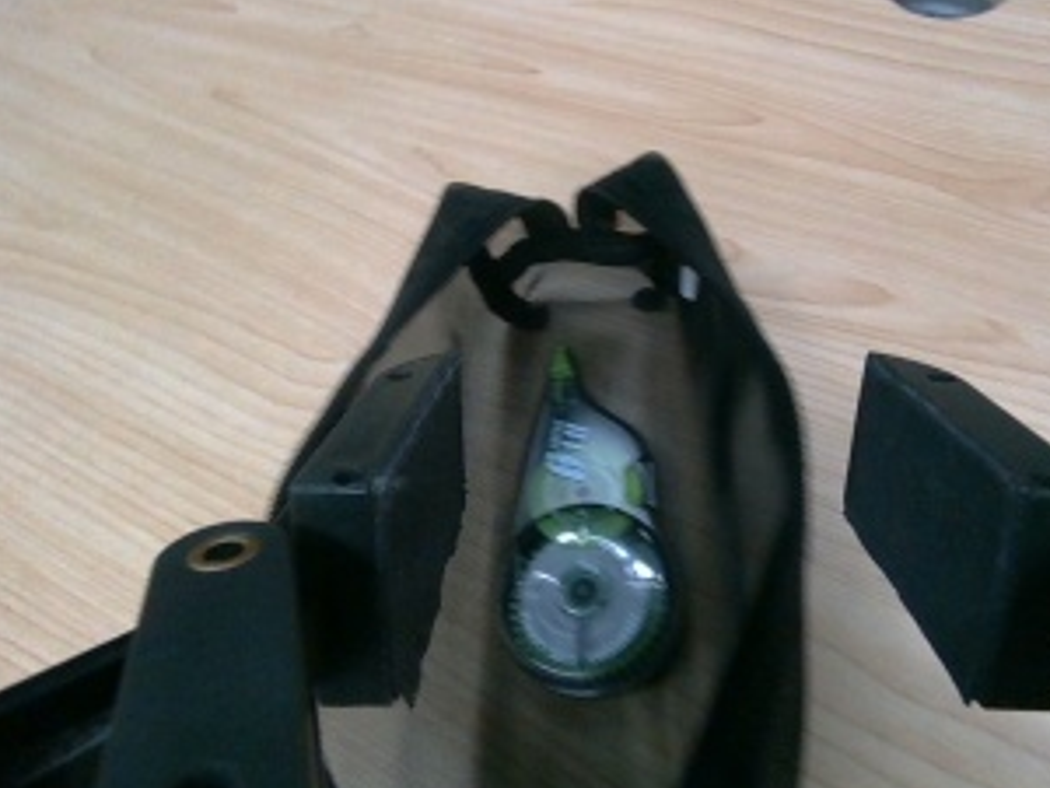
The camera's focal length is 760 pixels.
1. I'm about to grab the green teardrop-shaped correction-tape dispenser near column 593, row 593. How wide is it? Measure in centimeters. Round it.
4 centimeters
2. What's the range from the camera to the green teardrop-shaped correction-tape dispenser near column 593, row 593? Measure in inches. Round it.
8 inches
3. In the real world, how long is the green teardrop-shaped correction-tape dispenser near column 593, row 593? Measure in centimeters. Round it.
7 centimeters
